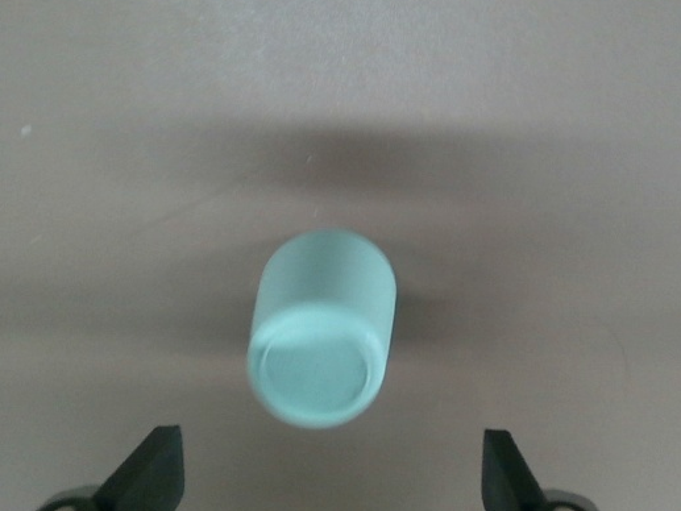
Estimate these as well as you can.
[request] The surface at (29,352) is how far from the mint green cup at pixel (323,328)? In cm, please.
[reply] around 19.1 centimetres
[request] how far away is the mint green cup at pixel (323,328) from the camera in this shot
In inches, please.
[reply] around 8.0 inches
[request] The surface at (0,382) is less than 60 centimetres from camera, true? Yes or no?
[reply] yes
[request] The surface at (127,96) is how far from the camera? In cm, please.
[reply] around 25.2 centimetres
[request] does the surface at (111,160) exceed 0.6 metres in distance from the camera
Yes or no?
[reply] no
